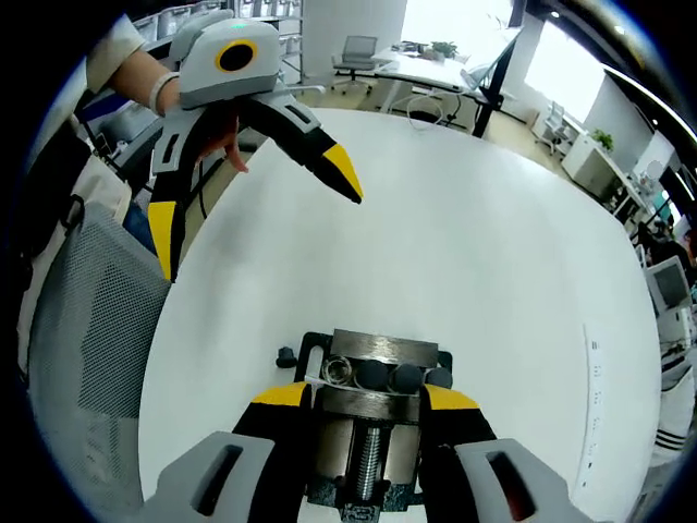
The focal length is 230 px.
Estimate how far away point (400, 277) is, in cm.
23.4
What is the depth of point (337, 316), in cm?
21.0
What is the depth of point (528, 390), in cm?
17.8
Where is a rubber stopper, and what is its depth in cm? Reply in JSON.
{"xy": [371, 375], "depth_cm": 12.8}
